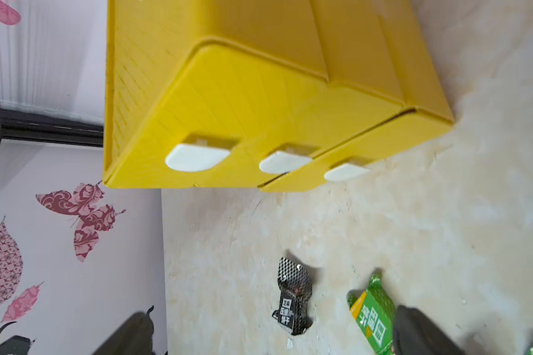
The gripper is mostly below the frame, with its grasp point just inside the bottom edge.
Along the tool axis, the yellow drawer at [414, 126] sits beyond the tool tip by 6.1 inches.
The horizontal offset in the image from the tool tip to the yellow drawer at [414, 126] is 4.1 inches to the right.
